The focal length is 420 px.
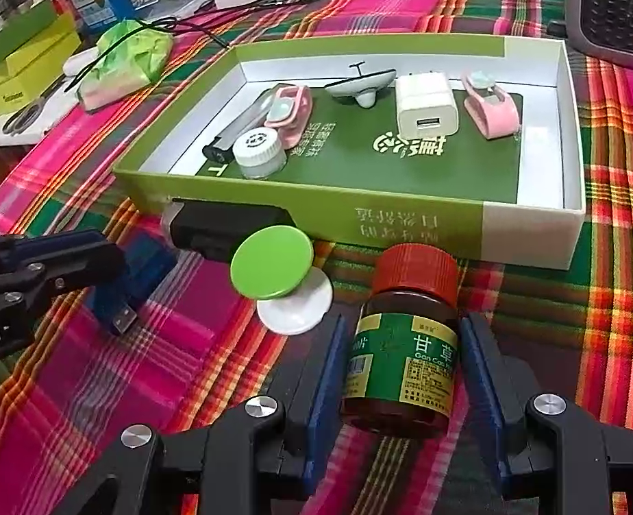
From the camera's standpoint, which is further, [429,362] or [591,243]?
[591,243]

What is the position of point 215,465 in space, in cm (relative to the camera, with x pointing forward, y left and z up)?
(6.7, 1.9, -3.6)

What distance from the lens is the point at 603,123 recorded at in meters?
0.19

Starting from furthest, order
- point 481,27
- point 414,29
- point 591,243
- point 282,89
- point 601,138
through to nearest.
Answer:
point 414,29 → point 481,27 → point 282,89 → point 601,138 → point 591,243

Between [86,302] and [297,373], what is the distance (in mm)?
177

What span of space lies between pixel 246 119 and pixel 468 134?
0.457 ft

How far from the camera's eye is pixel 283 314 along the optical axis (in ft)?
0.57

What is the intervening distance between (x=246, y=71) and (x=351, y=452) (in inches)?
11.15

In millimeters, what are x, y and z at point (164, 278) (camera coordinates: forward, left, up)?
(210, 80, -12)

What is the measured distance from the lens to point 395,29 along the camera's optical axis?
31.6cm

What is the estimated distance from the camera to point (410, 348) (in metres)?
0.11

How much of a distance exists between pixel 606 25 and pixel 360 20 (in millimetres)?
214

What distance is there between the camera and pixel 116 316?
193mm

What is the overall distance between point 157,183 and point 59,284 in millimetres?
78

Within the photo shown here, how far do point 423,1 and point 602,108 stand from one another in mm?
248

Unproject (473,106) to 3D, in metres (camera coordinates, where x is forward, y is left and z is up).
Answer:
(0.208, -0.084, 0.082)

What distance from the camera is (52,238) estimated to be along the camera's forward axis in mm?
185

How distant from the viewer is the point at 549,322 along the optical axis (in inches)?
5.47

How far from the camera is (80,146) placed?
13.89 inches

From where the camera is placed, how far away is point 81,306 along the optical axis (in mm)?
216

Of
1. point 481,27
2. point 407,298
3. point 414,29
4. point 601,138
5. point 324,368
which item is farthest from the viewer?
point 414,29

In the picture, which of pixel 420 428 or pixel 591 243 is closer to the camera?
pixel 420 428

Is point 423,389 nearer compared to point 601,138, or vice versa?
point 423,389
